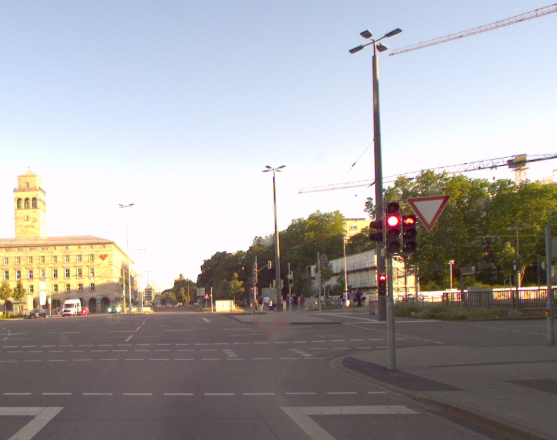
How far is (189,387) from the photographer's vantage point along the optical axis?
25.5 feet

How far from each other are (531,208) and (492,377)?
7427cm

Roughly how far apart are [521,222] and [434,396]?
8951cm

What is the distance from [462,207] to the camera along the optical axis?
86.0 meters

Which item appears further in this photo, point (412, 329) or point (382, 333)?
point (412, 329)

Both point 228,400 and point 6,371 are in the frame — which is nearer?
point 228,400

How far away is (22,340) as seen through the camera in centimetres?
1667

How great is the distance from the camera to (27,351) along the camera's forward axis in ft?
41.9

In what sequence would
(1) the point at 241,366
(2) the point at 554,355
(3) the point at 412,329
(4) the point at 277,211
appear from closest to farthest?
1. (1) the point at 241,366
2. (2) the point at 554,355
3. (3) the point at 412,329
4. (4) the point at 277,211

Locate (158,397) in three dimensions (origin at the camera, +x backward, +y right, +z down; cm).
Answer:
(-673, -189, 277)

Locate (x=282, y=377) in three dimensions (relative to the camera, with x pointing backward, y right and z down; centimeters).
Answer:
(-925, 7, 316)

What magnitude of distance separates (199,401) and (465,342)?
1217 cm

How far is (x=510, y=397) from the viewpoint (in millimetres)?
7467

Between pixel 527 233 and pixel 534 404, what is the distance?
7654 centimetres

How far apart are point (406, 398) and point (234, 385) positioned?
2.86 m

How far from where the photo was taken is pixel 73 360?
429 inches

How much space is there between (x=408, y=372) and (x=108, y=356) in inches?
297

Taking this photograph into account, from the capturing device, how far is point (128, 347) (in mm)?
14216

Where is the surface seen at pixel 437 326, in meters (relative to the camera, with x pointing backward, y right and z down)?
(-22.20, 6.79, 4.81)

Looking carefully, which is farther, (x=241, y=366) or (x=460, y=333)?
(x=460, y=333)

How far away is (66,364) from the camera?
10133mm

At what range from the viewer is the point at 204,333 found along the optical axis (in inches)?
784

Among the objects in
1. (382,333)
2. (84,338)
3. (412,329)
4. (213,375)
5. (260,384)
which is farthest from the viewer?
(412,329)
